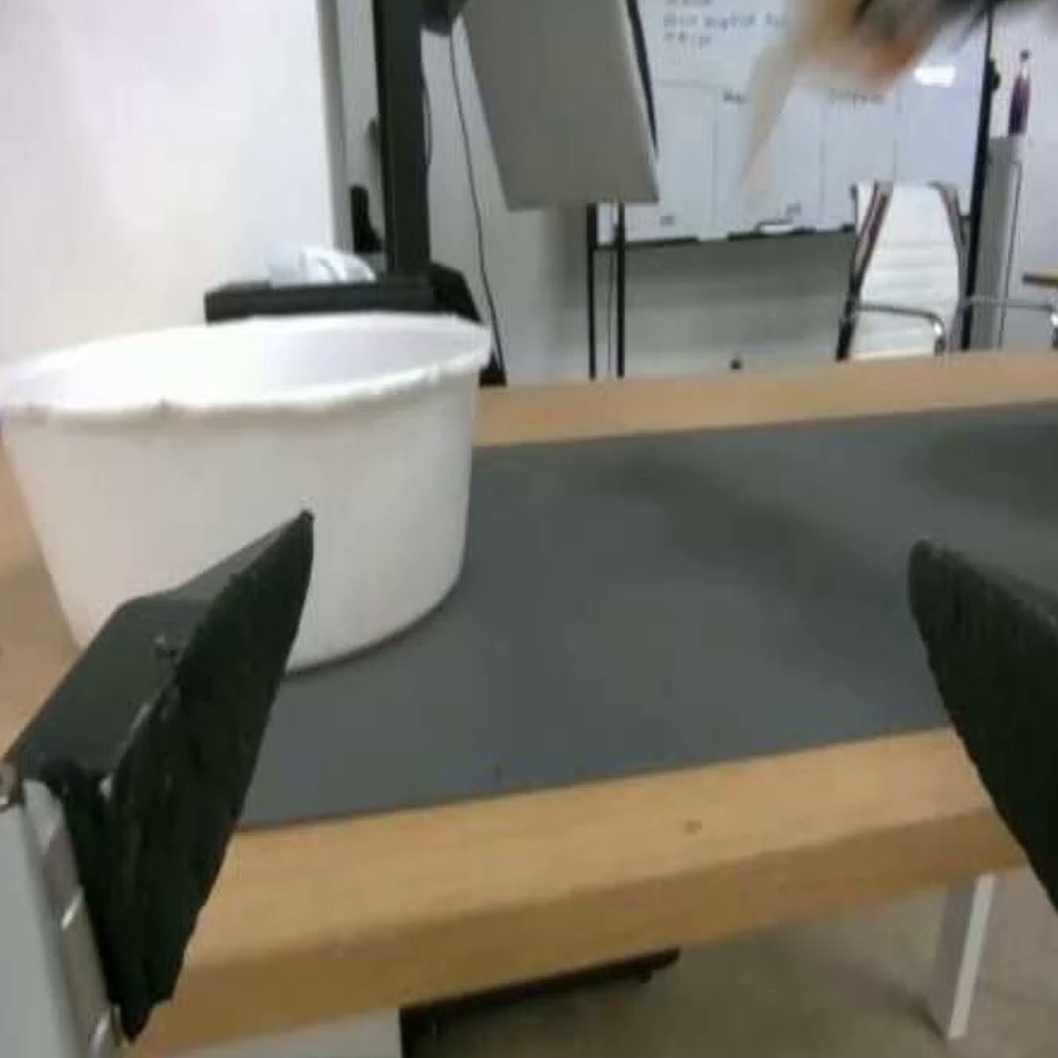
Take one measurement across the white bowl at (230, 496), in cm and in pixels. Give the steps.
True size: about 18.1 cm
Edges: (27, 510), (469, 480)
Apparent size = sqrt((469 - 27)^2 + (510 - 480)^2) = 443 px
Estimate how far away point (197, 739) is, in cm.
9.3
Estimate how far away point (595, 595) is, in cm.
38.4
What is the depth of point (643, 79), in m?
1.747
